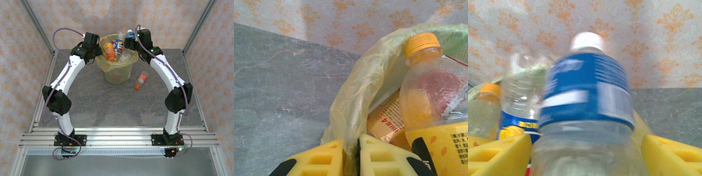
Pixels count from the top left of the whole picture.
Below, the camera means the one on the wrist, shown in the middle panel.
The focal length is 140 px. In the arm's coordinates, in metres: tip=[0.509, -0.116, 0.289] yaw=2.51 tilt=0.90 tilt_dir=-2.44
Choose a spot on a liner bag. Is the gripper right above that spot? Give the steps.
Liner bag: at (358, 91)
Spot straight below the gripper: (351, 141)
Error right in the picture ≈ 0.003 m
Error up in the picture ≈ 0.032 m
Picture right, in the arm's axes = (cos(yaw), sin(yaw)) = (cos(2.51), sin(2.51)) = (-0.807, 0.590)
Picture up, in the arm's axes = (-sin(yaw), cos(yaw)) = (-0.590, -0.807)
Move = error right * picture right + error up * picture up = 0.003 * (-0.807, 0.590) + 0.032 * (-0.590, -0.807) = (-0.021, -0.024) m
Goal = tip + move = (0.509, -0.116) + (-0.021, -0.024) = (0.488, -0.140) m
Length of the move = sqrt((-0.021)^2 + (-0.024)^2) = 0.032 m
Lined up (within 0.02 m)? 0.032 >= 0.02, so no
